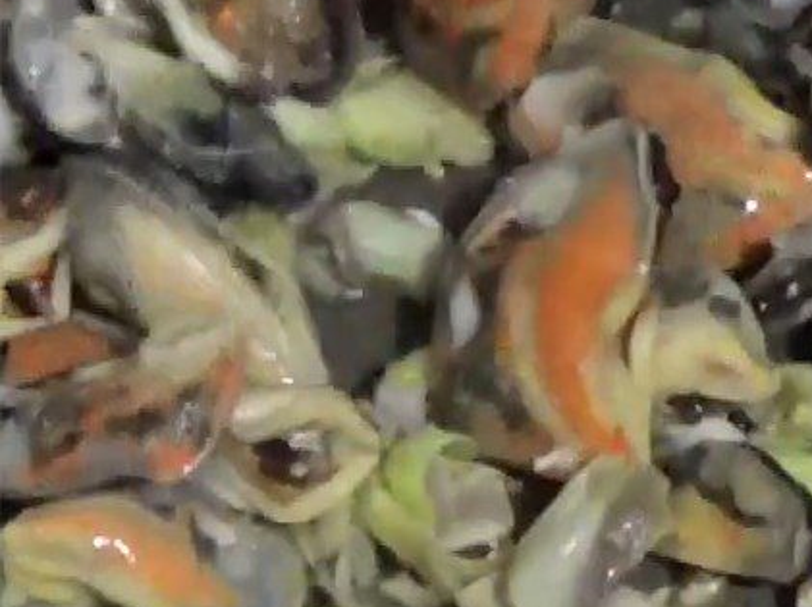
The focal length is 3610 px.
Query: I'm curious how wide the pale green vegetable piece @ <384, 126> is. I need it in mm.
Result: 14 mm
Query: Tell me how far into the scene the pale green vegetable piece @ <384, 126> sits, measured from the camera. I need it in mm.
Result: 492 mm
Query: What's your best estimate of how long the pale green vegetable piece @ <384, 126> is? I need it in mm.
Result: 29 mm
